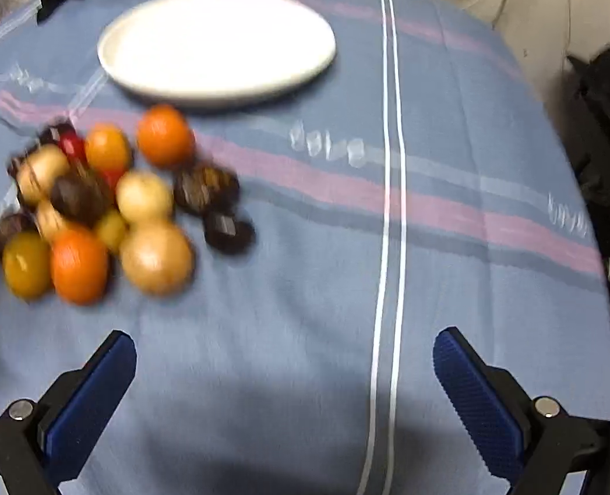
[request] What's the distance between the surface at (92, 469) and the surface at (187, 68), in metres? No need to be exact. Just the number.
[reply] 0.35
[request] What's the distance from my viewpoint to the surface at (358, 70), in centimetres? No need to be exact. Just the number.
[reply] 35
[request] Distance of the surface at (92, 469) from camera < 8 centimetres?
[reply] No.
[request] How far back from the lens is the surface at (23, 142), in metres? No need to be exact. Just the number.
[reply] 0.25
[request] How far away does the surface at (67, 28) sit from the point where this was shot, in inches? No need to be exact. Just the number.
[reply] 14
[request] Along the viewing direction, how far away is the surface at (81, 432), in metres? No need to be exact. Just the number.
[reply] 0.07
